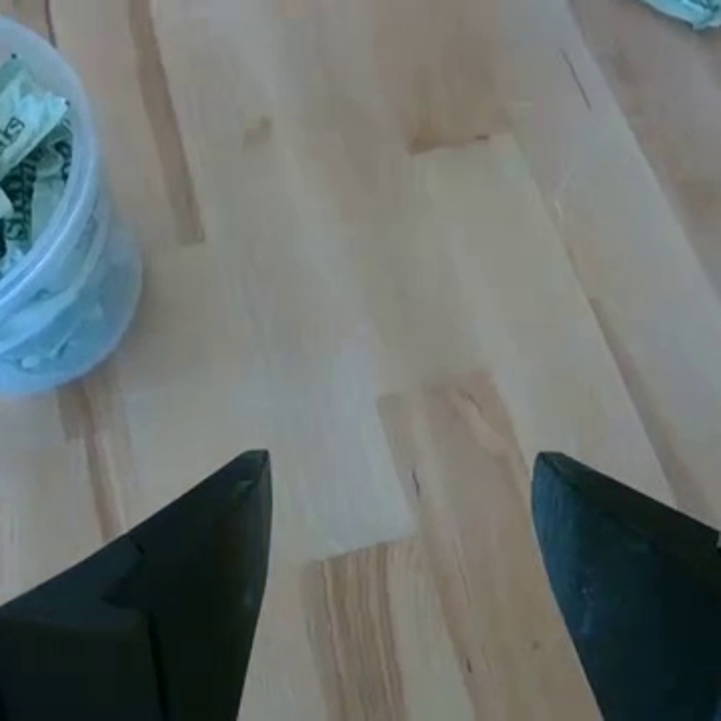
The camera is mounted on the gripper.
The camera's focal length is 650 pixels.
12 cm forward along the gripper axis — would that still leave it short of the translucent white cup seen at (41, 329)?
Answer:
nope
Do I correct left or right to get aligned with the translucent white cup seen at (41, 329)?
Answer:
left
